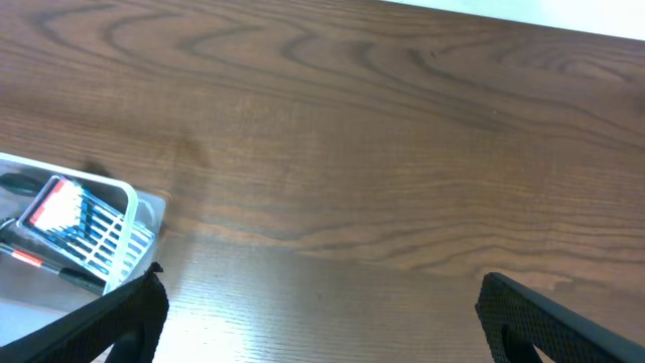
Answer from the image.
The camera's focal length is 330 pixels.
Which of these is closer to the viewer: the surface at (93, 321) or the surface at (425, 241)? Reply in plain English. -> Should be the surface at (93, 321).
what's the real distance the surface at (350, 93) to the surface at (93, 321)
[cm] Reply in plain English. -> That's roughly 39.7 centimetres.
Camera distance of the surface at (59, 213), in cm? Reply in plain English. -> 37.5 centimetres.
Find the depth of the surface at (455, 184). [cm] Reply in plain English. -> I'd estimate 41.4 centimetres.
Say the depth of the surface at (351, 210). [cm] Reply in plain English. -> About 40.9 centimetres from the camera.
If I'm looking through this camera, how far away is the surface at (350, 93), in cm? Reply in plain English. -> Its depth is about 42.7 centimetres.
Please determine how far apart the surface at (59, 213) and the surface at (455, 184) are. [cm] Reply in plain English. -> 47.5 centimetres or so.
